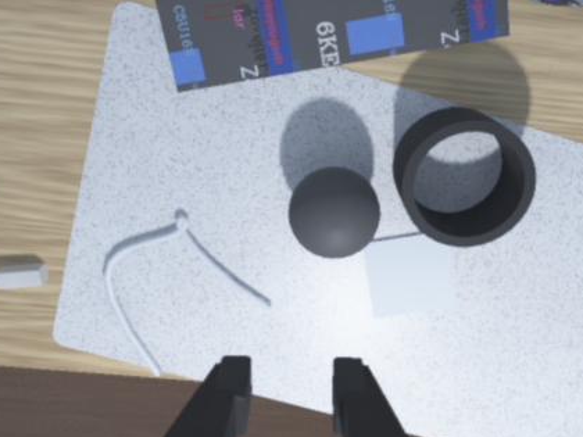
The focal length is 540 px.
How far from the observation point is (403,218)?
1.404 feet

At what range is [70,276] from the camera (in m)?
0.458

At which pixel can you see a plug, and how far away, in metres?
(14, 276), 0.446 metres

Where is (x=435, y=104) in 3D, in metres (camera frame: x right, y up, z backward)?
(0.106, 0.084, -0.393)

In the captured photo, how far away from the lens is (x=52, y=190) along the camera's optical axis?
43.1cm

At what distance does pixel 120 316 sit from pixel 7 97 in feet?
0.631

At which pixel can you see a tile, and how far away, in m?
(408, 275), 0.444 m

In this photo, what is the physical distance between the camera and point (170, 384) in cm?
162.9

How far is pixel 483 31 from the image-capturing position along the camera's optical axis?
361mm

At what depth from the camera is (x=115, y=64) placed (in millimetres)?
391

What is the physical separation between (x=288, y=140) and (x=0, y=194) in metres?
0.228

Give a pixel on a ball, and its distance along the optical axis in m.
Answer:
(333, 212), 0.359 m

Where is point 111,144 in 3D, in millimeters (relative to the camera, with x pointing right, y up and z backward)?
(-135, 56, -414)

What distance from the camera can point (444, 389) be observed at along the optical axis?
48.8cm

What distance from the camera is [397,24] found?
362 millimetres
